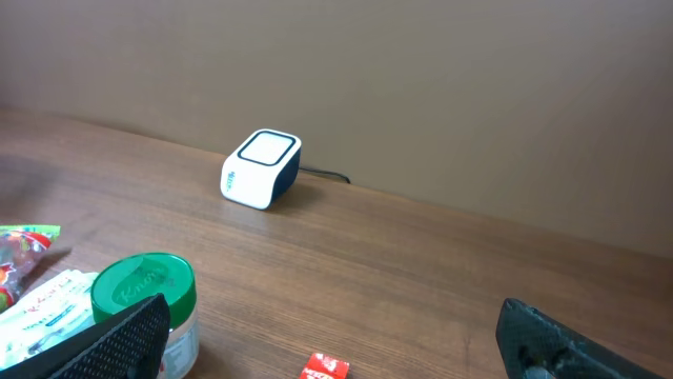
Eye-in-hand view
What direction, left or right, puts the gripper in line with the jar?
left
